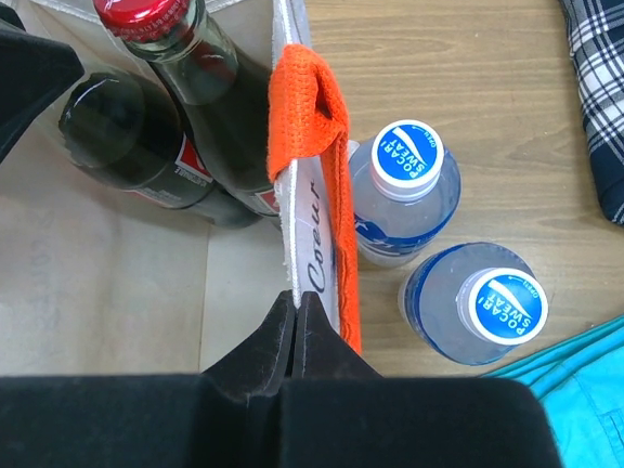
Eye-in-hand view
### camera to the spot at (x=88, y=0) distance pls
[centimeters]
approx. 16.8 cm

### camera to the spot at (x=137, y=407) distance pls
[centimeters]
approx. 3.3 cm

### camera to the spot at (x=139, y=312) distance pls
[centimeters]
approx. 30.2 cm

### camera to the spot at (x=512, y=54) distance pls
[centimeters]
approx. 38.6 cm

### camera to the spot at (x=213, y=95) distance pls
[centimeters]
approx. 15.7 cm

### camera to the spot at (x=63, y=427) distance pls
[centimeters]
approx. 3.2 cm

